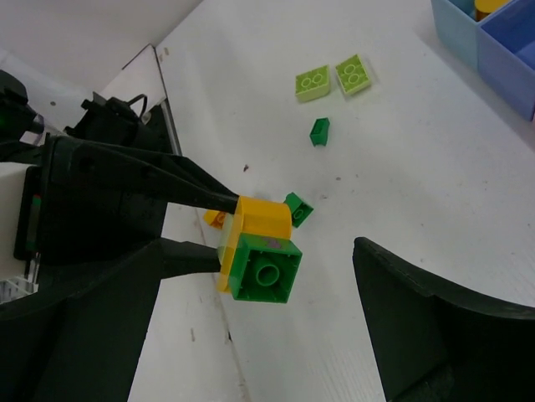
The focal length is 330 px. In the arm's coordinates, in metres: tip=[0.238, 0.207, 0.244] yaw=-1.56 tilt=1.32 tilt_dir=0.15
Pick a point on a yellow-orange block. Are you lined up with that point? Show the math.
Yellow-orange block: at (257, 217)
Going straight down, the gripper lands at: (291, 261)
Gap right in the picture ≈ -0.018 m
Gap up in the picture ≈ 0.027 m
Picture right, in the arm's axes = (cos(yaw), sin(yaw)) = (cos(-1.56), sin(-1.56)) = (0.011, -1.000)
Picture up, in the arm's axes = (-sin(yaw), cos(yaw)) = (1.000, 0.011)
Move = gap right * picture right + gap up * picture up = -0.018 * (0.011, -1.000) + 0.027 * (1.000, 0.011) = (0.027, 0.018) m
Target = tip + move = (0.238, 0.207) + (0.027, 0.018) = (0.265, 0.225) m
Length of the move = sqrt(0.027^2 + 0.018^2) = 0.032 m
Lined up (within 0.02 m)? 0.032 >= 0.02, so no
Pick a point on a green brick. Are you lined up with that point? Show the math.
Green brick: at (264, 267)
Going straight down, the gripper lands at: (291, 261)
Gap right in the picture ≈ -0.014 m
Gap up in the picture ≈ -0.003 m
Picture right, in the arm's axes = (cos(yaw), sin(yaw)) = (cos(-1.56), sin(-1.56)) = (0.011, -1.000)
Picture up, in the arm's axes = (-sin(yaw), cos(yaw)) = (1.000, 0.011)
Move = gap right * picture right + gap up * picture up = -0.014 * (0.011, -1.000) + (-0.003) * (1.000, 0.011) = (-0.003, 0.014) m
Target = tip + move = (0.238, 0.207) + (-0.003, 0.014) = (0.235, 0.221) m
Length of the move = sqrt((-0.003)^2 + 0.014^2) = 0.014 m
Lined up (within 0.02 m)? 0.014 < 0.02, so yes
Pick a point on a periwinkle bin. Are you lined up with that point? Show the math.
Periwinkle bin: at (506, 33)
Going straight down, the gripper lands at: (291, 261)
Gap right in the picture ≈ 0.159 m
Gap up in the picture ≈ 0.214 m
Picture right, in the arm's axes = (cos(yaw), sin(yaw)) = (cos(-1.56), sin(-1.56)) = (0.011, -1.000)
Picture up, in the arm's axes = (-sin(yaw), cos(yaw)) = (1.000, 0.011)
Move = gap right * picture right + gap up * picture up = 0.159 * (0.011, -1.000) + 0.214 * (1.000, 0.011) = (0.216, -0.157) m
Target = tip + move = (0.238, 0.207) + (0.216, -0.157) = (0.454, 0.050) m
Length of the move = sqrt(0.216^2 + (-0.157)^2) = 0.267 m
Lined up (within 0.02 m)? 0.267 >= 0.02, so no
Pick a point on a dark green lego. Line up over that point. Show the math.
Dark green lego: at (299, 209)
Going straight down, the gripper lands at: (291, 261)
Gap right in the picture ≈ -0.068 m, ignoring height (the point only appears right of the landing spot because of the viewpoint)
Gap up in the picture ≈ 0.104 m
Picture right, in the arm's axes = (cos(yaw), sin(yaw)) = (cos(-1.56), sin(-1.56)) = (0.011, -1.000)
Picture up, in the arm's axes = (-sin(yaw), cos(yaw)) = (1.000, 0.011)
Move = gap right * picture right + gap up * picture up = -0.068 * (0.011, -1.000) + 0.104 * (1.000, 0.011) = (0.103, 0.069) m
Target = tip + move = (0.238, 0.207) + (0.103, 0.069) = (0.341, 0.276) m
Length of the move = sqrt(0.103^2 + 0.069^2) = 0.124 m
Lined up to begin with (within 0.02 m)? 0.124 >= 0.02, so no
